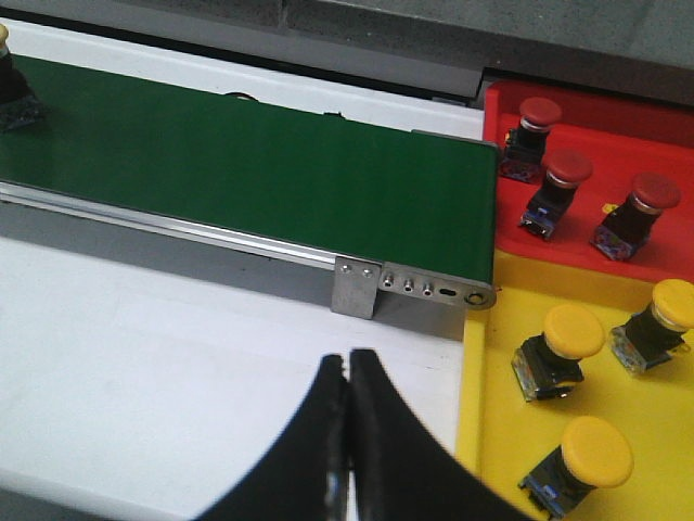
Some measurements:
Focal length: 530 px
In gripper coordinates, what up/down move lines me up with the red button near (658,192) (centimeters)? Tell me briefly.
Go 3.6 cm down.
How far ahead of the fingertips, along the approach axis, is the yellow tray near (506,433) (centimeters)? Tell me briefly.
20.3 cm ahead.
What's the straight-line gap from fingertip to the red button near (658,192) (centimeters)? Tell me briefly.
39.5 cm in a straight line.
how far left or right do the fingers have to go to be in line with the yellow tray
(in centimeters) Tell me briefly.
10.7 cm right, approximately.
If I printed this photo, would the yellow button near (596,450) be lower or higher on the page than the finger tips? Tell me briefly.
In the photo, the yellow button near (596,450) appears lower than the finger tips.
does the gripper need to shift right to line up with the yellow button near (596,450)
yes
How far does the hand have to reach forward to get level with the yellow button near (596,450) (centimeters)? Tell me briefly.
13.5 cm in the pointing direction.
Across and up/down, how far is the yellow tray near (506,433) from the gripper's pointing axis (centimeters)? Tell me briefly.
Move 10.7 cm right and 17.7 cm down.
